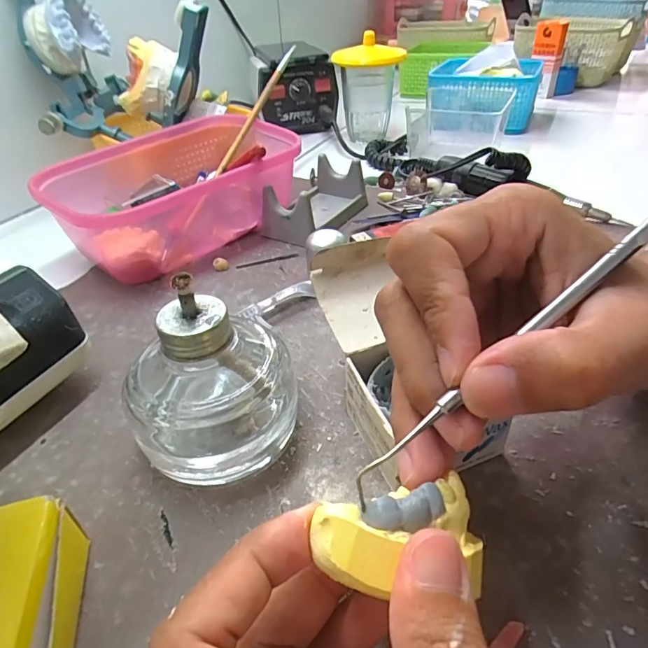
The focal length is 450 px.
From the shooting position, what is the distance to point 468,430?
0.124m

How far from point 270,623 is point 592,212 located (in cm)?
37.9

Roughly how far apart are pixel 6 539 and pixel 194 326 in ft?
0.302

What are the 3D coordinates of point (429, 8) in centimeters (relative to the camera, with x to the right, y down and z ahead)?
(24.1, -72.0, 103.3)

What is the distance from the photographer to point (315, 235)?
320mm

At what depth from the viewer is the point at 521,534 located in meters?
0.174

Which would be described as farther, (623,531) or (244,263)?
(244,263)

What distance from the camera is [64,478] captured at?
0.205m

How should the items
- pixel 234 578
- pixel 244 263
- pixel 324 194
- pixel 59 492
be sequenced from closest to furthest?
pixel 234 578
pixel 59 492
pixel 244 263
pixel 324 194

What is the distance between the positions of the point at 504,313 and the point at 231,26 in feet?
2.200

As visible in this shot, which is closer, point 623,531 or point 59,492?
point 623,531

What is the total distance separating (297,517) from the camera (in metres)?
0.114

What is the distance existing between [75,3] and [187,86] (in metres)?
0.109

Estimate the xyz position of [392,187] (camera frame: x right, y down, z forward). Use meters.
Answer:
(0.067, -0.134, 0.442)

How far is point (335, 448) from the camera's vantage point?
209 mm

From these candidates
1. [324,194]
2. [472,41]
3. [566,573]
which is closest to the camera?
[566,573]

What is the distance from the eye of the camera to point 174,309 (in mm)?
184

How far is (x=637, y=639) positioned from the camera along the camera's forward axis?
0.478ft

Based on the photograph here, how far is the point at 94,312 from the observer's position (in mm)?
307

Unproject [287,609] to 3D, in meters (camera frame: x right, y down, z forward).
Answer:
(-0.009, 0.074, 0.117)

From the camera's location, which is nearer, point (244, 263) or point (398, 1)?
point (244, 263)

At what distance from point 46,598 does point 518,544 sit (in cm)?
16.2

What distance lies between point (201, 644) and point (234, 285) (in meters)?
0.255
